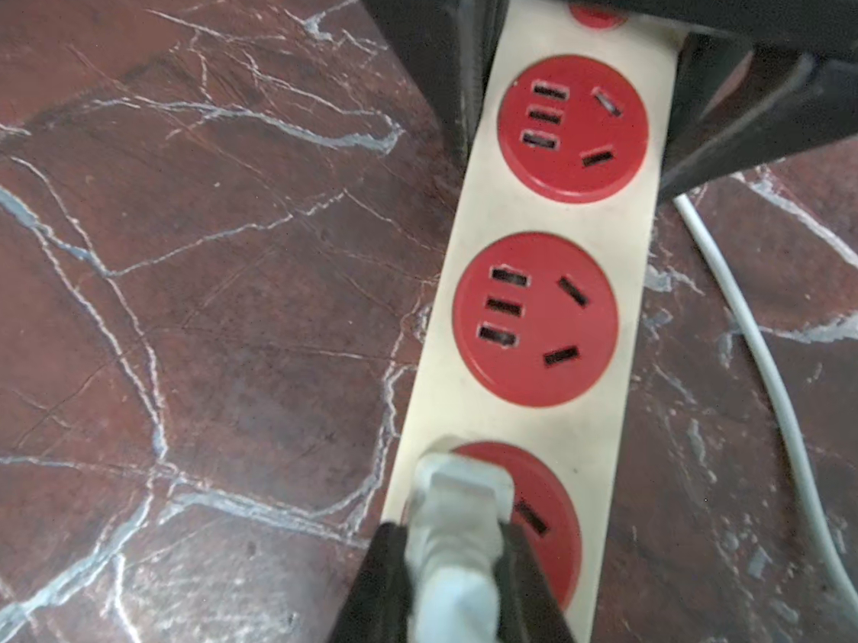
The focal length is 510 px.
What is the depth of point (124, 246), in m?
0.147
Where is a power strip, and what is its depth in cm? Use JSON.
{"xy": [569, 432], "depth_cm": 11.0}
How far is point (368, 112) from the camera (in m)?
0.160
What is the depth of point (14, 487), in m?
0.130
